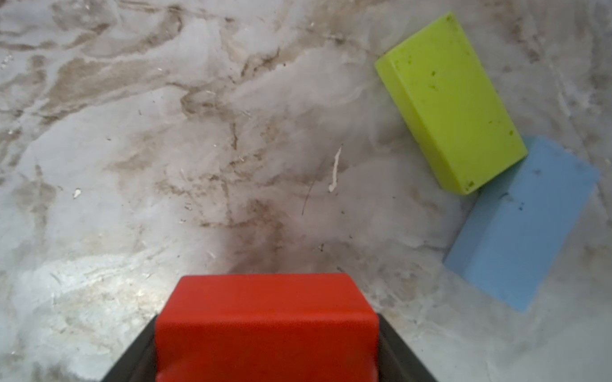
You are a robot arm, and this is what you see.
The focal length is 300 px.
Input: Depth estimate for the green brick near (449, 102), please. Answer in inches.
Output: Around 4.7 inches.
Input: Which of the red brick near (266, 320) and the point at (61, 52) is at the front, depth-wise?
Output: The red brick near (266, 320), by the look of it.
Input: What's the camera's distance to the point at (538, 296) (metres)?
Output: Approximately 0.153 metres.
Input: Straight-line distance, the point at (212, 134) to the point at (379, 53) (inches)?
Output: Around 3.1 inches, point to point.
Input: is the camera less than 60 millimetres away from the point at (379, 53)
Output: No
